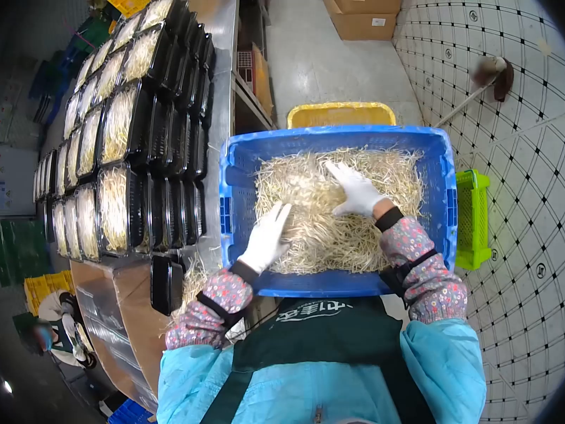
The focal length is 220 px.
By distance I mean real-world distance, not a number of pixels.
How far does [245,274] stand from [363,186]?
0.307 meters

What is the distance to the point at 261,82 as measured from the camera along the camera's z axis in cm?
100.7

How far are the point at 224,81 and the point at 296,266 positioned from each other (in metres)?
0.619

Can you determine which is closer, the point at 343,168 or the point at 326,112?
the point at 343,168

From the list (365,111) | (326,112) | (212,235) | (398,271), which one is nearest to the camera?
(398,271)

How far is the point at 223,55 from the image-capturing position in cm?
59.5

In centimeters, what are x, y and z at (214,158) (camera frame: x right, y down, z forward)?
(-19.9, -15.6, 60.2)

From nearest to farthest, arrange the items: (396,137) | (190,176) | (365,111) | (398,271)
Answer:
(398,271), (396,137), (190,176), (365,111)

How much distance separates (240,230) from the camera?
0.556m

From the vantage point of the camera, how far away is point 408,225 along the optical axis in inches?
13.66

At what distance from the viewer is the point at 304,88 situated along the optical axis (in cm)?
131.9

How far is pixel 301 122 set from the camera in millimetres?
853

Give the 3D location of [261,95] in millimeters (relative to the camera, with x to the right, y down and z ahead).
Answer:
(-106, -606, 1008)

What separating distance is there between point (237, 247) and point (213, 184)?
202 mm

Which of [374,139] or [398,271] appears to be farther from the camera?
[374,139]

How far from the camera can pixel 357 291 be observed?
18.22 inches

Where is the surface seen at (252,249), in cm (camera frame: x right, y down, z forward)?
(-6.7, 8.4, 47.8)

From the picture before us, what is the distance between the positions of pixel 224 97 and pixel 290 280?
1.898 feet

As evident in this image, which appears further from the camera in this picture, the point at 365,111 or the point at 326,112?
the point at 326,112

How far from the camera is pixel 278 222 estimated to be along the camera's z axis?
1.658 feet

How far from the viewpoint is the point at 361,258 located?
0.578 m

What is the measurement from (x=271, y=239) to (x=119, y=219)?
0.328m

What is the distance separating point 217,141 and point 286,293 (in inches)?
18.05
